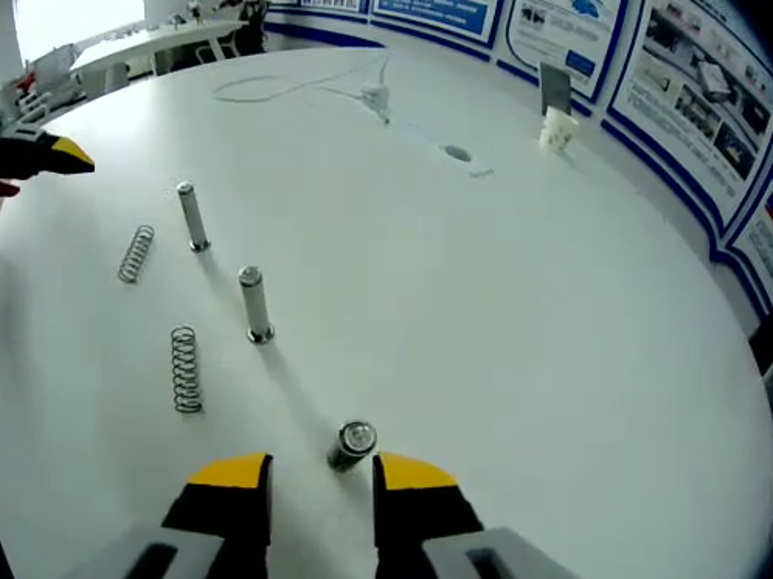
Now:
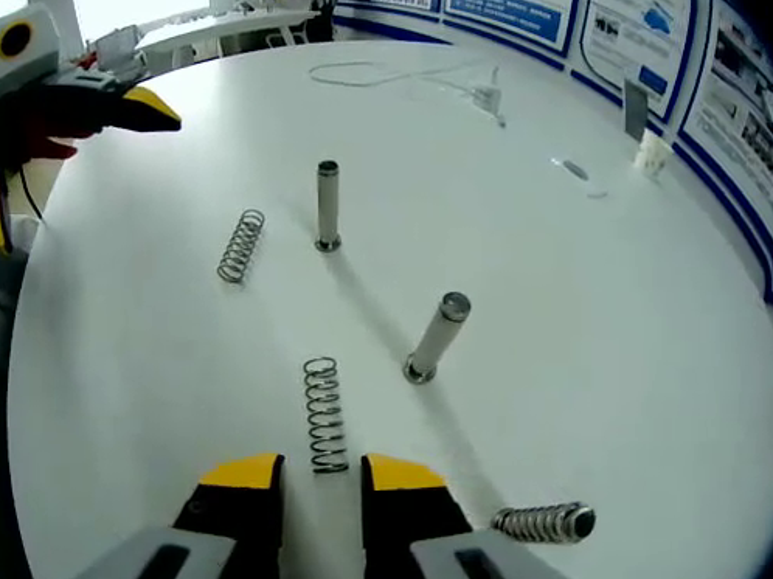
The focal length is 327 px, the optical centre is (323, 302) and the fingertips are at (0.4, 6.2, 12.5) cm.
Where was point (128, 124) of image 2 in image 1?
[57, 169]
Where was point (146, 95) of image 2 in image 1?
[68, 145]
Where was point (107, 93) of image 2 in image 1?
[40, 145]
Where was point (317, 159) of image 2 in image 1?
[215, 174]
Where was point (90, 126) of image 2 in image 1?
[29, 170]
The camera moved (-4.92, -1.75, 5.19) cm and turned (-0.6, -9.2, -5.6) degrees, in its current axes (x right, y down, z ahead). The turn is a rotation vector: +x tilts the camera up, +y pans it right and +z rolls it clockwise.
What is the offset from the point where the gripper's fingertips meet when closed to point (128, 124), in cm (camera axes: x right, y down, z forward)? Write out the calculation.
Same point in image 1: (57, 169)
Lens distortion: too large to triangulate
Depth ≈ 16.0 cm
Right of the camera ≈ -12.6 cm
Down from the camera ≈ -11.5 cm
From the fingertips = (right, down, depth) − fingertips = (-12.6, -11.5, 16.0) − (0.4, 6.2, 12.5) = (-13.0, -17.7, 3.5) cm
Between the fingers? no
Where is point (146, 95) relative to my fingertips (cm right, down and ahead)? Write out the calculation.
Same point in image 1: (68, 145)
Lens distortion: too large to triangulate
Depth ≈ 15.3 cm
Right of the camera ≈ -11.2 cm
Down from the camera ≈ -13.1 cm
From the fingertips = (right, down, depth) − fingertips = (-11.2, -13.1, 15.3) − (0.4, 6.2, 12.5) = (-11.6, -19.3, 2.8) cm
Between the fingers? no
